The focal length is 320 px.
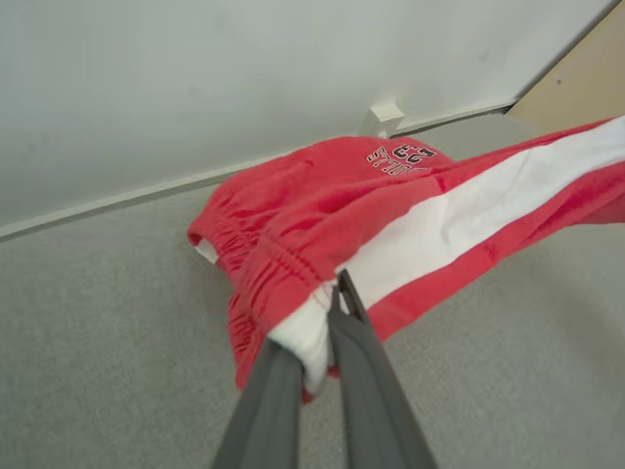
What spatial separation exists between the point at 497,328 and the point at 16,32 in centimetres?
46.7

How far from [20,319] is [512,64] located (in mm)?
1167

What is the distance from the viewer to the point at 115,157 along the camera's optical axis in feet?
1.288

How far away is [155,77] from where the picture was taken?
349mm

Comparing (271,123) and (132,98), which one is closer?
(132,98)

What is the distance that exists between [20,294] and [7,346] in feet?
0.102

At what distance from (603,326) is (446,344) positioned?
231mm

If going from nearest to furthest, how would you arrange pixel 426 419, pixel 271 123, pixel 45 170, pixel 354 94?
1. pixel 426 419
2. pixel 45 170
3. pixel 271 123
4. pixel 354 94

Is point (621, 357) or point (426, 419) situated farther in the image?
point (621, 357)

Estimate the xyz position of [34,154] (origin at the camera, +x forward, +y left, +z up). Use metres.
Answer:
(0.329, 0.293, 0.085)

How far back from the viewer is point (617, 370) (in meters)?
0.300

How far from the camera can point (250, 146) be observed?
530 millimetres

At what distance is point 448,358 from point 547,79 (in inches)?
53.97

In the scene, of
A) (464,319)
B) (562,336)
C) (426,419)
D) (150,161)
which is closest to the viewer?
(426,419)

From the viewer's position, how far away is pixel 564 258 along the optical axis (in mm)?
366

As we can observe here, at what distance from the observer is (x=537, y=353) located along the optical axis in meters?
0.266

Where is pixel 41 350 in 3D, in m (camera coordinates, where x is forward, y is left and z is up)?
(0.162, 0.145, -0.062)

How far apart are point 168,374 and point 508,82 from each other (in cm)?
122.4

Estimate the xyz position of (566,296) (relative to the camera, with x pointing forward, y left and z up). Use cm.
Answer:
(32.8, -27.2, -6.6)

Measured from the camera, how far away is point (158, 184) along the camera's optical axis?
46.9 centimetres

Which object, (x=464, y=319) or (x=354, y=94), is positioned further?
(x=354, y=94)

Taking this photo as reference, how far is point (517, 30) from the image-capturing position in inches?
28.77

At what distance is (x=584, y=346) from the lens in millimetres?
298
